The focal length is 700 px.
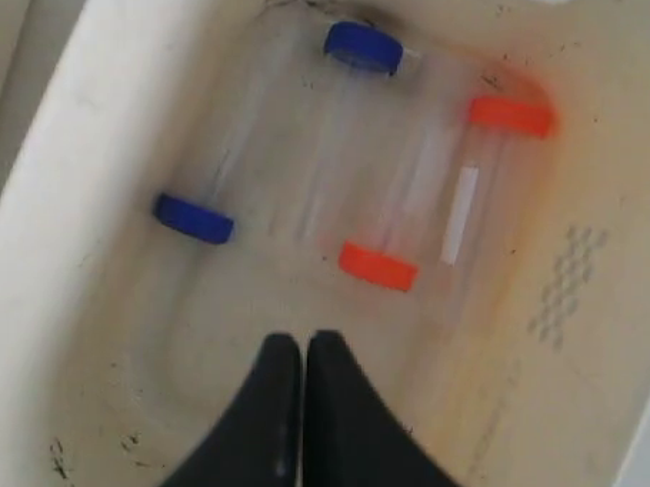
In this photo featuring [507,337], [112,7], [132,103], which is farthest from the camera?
[507,337]

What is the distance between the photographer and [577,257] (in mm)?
262

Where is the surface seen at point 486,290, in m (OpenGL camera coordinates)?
(0.073, -0.021, -0.322)

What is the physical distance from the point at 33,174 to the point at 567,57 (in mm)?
190

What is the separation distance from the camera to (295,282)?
327 millimetres

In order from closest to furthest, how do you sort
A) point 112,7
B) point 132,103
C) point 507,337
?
point 112,7
point 132,103
point 507,337

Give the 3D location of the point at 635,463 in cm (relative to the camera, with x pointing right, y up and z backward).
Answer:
(14.0, -9.9, -33.1)

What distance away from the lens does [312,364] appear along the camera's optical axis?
0.105 metres

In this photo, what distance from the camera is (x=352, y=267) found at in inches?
11.87

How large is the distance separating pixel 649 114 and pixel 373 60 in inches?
4.51

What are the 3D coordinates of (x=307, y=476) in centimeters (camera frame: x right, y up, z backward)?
(-0.2, -3.3, -10.3)

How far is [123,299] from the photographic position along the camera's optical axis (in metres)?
0.324

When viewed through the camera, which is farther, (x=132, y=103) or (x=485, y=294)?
(x=485, y=294)

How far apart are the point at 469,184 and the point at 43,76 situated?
206 mm

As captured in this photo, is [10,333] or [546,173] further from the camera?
[546,173]

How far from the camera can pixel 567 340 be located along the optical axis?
250mm

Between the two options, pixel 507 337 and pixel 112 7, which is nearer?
pixel 112 7

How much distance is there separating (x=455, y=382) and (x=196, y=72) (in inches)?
7.03

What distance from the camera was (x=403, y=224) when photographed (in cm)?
32.4

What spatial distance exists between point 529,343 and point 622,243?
0.183 ft

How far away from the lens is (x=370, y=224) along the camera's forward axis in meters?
0.325

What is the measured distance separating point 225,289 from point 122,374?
0.204ft

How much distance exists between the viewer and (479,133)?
31.9 cm
